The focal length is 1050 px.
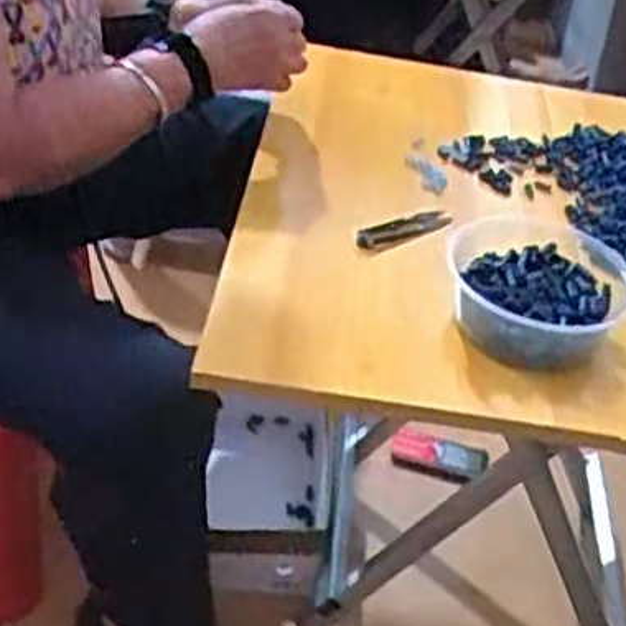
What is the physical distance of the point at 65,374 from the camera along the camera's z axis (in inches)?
38.73

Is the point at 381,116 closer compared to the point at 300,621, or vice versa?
the point at 381,116

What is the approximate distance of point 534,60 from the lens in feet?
7.695

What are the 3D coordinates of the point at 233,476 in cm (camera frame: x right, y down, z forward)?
(-10.1, 20.8, 135.5)

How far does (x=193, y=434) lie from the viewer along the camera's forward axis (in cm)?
100.6

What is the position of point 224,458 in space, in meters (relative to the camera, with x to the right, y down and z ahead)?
(-0.114, 0.190, 1.391)

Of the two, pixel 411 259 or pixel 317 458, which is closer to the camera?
pixel 411 259

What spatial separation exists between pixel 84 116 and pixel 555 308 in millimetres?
433

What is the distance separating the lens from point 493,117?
1.113m

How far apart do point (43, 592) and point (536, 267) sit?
62.5cm

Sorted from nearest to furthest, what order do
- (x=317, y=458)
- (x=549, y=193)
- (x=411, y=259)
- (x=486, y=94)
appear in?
(x=411, y=259) → (x=549, y=193) → (x=486, y=94) → (x=317, y=458)

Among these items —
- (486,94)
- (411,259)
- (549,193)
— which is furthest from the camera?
(486,94)

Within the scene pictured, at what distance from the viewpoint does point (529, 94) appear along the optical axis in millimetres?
1136

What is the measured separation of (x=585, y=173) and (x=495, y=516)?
23.54 inches

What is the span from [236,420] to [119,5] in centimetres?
58.1

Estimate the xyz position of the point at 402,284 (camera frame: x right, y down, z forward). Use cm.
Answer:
(7.7, -2.5, 89.2)

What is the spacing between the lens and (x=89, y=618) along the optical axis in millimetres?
1086

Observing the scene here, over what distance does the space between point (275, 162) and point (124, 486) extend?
0.353 metres

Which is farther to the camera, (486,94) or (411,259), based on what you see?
(486,94)

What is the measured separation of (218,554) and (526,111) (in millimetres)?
583

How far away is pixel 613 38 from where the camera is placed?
2410 mm

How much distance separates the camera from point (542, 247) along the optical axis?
839 mm

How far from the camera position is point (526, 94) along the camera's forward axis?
3.707ft
